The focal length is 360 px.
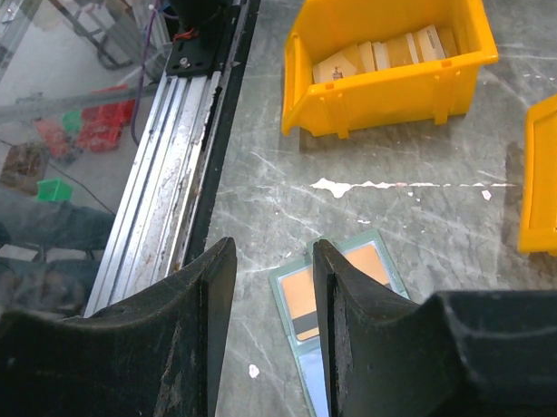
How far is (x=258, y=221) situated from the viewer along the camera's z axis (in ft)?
1.153

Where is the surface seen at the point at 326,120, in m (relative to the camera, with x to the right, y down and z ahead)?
(0.043, -0.081, 0.323)

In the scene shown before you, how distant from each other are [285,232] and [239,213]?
0.181 feet

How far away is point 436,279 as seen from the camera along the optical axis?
280mm

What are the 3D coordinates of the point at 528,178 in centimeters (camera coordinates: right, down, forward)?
(18.4, -2.2, 25.5)

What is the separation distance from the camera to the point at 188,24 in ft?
1.533

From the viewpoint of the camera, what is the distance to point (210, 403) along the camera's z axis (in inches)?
4.44

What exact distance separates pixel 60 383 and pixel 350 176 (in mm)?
311

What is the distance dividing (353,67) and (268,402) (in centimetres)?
31.7

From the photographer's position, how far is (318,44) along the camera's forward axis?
1.224ft

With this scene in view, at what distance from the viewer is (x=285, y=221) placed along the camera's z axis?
13.44 inches

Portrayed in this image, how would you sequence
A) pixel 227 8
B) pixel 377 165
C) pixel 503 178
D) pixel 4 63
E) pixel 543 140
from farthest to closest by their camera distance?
pixel 4 63 > pixel 227 8 > pixel 377 165 > pixel 503 178 > pixel 543 140

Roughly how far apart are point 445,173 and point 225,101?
26.3 cm

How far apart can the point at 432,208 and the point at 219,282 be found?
236mm

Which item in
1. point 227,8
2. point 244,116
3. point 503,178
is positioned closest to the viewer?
point 503,178

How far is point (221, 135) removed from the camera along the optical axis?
1.356ft

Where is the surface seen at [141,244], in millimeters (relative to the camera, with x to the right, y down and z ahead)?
(-147, 38, 387)

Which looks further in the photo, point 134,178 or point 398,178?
point 134,178

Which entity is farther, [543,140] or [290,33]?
[290,33]

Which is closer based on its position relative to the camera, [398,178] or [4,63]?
[398,178]

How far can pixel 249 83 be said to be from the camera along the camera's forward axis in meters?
0.424

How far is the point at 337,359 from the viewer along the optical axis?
96 millimetres

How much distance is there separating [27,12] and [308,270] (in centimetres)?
81.2
